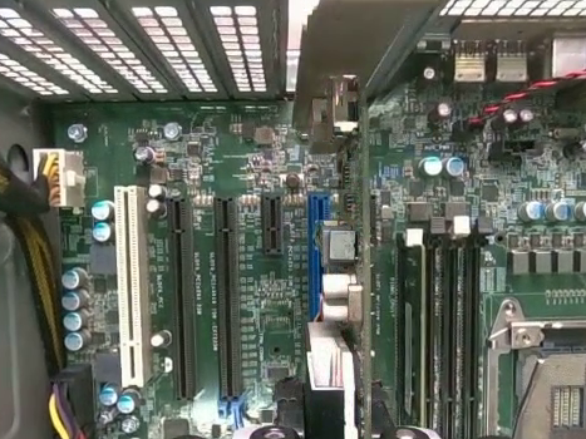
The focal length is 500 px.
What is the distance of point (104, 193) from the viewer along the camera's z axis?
22.0cm

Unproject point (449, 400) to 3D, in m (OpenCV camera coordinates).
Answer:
(0.072, 0.083, 0.220)

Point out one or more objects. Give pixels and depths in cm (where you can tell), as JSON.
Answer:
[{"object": "motherboard", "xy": [241, 148], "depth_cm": 22.2}, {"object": "gpu", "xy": [334, 324]}]

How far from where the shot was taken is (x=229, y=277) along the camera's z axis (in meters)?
0.218

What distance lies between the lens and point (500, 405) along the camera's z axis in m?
0.221

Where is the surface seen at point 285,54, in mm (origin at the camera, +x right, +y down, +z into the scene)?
(-2, -54, 166)

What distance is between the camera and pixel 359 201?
12.8 centimetres

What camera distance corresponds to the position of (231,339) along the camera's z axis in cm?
21.7

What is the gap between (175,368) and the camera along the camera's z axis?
219 millimetres

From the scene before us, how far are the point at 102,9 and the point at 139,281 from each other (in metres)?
0.113

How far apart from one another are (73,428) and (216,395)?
0.062m

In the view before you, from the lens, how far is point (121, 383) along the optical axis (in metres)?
0.215

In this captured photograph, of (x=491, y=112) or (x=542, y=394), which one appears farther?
(x=542, y=394)

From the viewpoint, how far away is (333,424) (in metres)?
0.113

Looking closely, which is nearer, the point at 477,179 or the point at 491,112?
the point at 491,112

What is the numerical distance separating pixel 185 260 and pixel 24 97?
0.304 feet

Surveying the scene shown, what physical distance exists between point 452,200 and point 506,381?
88 millimetres

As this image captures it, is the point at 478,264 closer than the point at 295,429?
No
